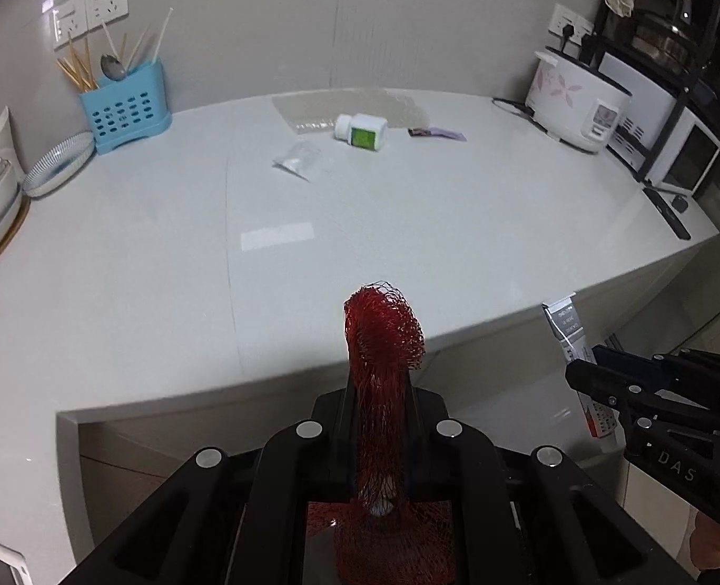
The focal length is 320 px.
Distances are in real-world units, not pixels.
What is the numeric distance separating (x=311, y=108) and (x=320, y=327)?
0.427 metres

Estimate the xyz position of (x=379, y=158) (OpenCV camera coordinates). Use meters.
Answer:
(0.025, -0.185, 0.421)

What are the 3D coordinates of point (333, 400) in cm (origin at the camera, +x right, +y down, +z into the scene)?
(-0.8, 3.3, 9.5)

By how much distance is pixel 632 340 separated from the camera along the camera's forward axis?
118.0 centimetres

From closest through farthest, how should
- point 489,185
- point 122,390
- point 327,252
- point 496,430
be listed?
point 122,390 < point 327,252 < point 489,185 < point 496,430

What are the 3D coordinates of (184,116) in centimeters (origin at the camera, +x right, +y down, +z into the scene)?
(-33.7, -33.3, 48.6)

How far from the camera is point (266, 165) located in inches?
15.44

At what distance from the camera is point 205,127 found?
1.496ft

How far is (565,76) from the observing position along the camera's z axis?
458 mm

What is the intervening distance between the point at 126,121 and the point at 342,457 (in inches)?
24.37

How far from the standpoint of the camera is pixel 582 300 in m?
0.370

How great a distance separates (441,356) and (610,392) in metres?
0.259

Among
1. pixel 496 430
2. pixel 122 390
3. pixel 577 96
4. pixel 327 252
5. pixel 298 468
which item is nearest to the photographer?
pixel 298 468

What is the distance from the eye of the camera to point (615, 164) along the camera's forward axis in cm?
58.9

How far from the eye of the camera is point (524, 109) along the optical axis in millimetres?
597

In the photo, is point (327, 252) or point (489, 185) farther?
point (489, 185)

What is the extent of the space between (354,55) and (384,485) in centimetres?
67.6

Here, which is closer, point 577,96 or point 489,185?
point 489,185

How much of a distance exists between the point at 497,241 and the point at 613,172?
20.82 inches

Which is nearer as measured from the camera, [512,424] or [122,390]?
[122,390]

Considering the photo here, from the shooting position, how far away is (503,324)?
1.006ft

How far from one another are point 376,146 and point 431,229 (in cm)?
16.4

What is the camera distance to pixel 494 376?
63.9cm
